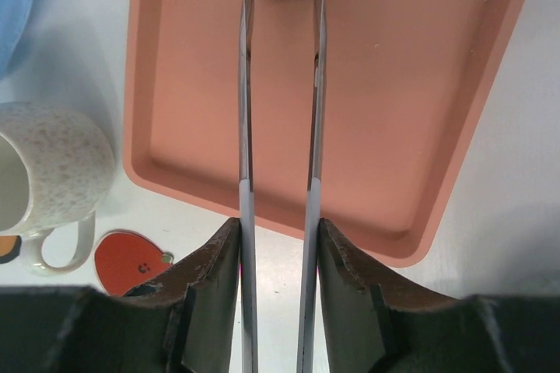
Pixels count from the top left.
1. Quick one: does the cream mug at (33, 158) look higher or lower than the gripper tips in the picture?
Higher
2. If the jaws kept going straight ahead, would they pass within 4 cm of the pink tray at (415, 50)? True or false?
False
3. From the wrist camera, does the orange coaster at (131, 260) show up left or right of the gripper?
left
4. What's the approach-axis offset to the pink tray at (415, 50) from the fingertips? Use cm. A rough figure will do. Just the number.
12
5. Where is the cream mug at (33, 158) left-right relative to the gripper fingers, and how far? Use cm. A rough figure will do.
left by 15
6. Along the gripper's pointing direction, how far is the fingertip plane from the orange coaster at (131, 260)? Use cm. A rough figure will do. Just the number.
6
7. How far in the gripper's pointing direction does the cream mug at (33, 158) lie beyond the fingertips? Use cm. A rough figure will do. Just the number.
6
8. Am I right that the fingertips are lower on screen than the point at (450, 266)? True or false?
False
